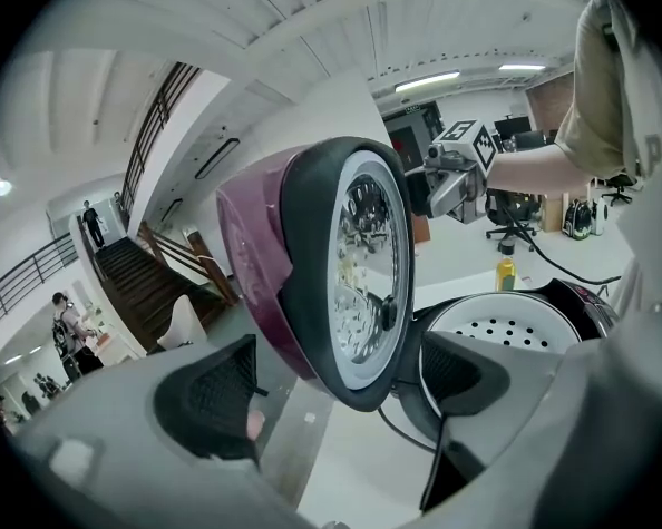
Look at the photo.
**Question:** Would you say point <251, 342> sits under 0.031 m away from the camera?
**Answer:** no

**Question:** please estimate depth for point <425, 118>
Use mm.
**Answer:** 3308 mm

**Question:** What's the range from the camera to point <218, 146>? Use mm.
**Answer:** 2214 mm

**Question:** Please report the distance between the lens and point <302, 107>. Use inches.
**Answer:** 74.7 in

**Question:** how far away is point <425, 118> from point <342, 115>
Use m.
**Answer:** 3.432 m

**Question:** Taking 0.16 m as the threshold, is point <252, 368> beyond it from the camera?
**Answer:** no

